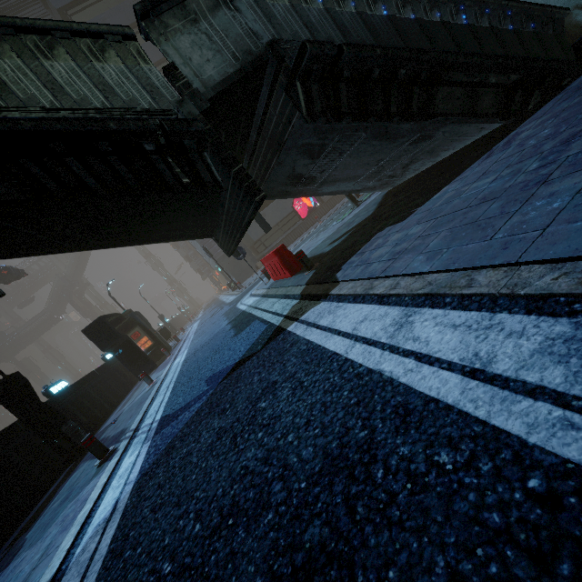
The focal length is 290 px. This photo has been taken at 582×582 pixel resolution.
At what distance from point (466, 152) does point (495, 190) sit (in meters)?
3.43

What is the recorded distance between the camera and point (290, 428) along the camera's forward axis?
2271mm

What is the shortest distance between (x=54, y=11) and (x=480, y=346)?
3396 cm

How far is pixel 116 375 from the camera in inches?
607

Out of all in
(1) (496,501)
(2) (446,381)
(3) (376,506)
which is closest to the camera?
(1) (496,501)

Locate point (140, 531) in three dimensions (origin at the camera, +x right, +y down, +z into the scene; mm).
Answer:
(-1330, 2126, 2572)

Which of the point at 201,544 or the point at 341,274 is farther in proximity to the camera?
the point at 341,274

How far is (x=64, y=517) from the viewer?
4.56m

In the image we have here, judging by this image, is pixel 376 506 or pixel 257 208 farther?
pixel 257 208

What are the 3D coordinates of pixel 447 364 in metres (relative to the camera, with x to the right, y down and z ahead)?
(0.92, 0.43, 1.70)

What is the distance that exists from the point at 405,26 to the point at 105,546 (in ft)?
24.6

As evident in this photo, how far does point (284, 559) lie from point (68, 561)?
3.40 metres

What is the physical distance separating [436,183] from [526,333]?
4.81m

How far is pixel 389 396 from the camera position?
182 centimetres

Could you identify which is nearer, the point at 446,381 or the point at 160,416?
the point at 446,381

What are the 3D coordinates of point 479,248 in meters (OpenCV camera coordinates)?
(1.57, -0.35, 2.42)

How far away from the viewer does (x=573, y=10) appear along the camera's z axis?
6.95 metres

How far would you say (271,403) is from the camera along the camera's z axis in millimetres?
2857

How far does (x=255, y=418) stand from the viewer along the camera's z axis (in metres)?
2.83

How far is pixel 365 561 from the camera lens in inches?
45.5

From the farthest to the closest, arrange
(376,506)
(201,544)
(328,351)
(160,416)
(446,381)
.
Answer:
(160,416), (328,351), (201,544), (446,381), (376,506)

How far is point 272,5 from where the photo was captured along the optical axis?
384cm

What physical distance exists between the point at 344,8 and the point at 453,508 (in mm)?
5676
